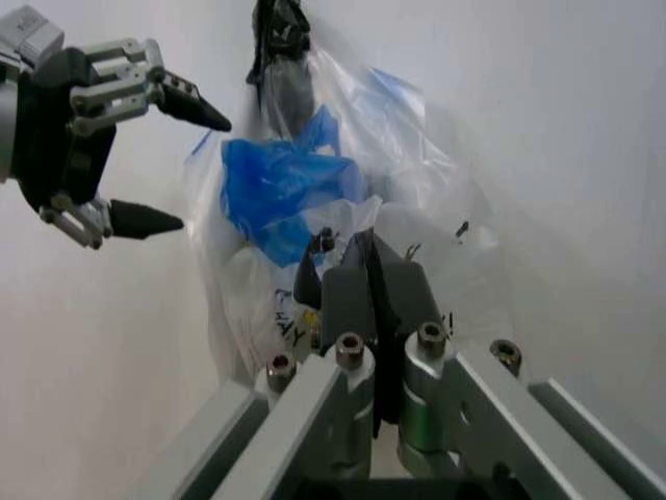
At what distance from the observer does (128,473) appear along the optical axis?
596 mm

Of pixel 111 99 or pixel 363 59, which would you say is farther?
pixel 363 59

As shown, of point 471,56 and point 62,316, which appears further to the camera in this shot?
point 62,316

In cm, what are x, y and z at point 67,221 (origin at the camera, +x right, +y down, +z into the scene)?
(-18.2, -1.7, 23.4)

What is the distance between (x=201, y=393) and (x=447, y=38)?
1.657 ft

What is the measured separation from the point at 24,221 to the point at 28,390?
241mm

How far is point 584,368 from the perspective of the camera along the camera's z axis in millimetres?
413

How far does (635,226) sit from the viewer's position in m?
0.373

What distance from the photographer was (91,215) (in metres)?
0.241

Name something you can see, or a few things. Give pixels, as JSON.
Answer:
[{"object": "garbage bag", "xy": [281, 188]}]

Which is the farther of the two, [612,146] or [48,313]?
[48,313]

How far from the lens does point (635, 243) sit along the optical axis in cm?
37.6

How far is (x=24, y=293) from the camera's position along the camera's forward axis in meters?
0.565

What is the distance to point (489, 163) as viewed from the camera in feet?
1.279

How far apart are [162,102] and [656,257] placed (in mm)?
512

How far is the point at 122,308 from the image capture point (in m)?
0.532

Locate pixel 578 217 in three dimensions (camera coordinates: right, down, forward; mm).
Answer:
(288, -32, 382)

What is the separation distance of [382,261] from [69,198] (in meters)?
0.218
